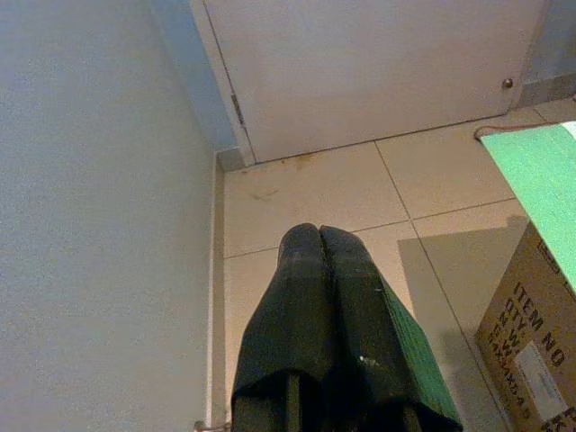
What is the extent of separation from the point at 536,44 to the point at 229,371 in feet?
3.976

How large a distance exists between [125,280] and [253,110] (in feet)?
2.281

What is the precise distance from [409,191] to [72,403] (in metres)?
0.917

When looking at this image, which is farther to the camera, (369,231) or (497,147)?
(369,231)

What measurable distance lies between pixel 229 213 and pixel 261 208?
0.322 ft

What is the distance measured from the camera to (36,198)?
0.395 metres

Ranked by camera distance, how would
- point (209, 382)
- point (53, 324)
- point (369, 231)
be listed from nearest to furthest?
point (53, 324)
point (209, 382)
point (369, 231)

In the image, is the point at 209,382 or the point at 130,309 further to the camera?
the point at 209,382

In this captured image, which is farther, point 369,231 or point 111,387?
point 369,231

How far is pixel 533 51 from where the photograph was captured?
3.443ft

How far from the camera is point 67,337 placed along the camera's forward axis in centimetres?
39.8

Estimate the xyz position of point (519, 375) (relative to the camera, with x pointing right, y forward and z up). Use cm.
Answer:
(40.1, 64.4, -27.8)

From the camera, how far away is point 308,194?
111.1 centimetres

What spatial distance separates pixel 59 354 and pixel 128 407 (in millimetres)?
146

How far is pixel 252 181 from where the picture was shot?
1.184 meters

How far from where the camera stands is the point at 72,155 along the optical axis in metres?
0.470

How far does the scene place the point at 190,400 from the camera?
68.6 cm

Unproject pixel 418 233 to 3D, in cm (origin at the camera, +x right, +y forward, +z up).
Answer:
(33.8, 97.4, -4.3)

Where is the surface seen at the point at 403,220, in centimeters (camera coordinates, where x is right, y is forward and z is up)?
(30.5, 100.2, -0.7)

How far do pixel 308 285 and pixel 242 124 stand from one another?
1.097 meters

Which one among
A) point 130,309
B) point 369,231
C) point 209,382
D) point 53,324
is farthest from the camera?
point 369,231

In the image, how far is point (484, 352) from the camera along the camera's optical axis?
0.780m

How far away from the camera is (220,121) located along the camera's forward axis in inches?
43.06
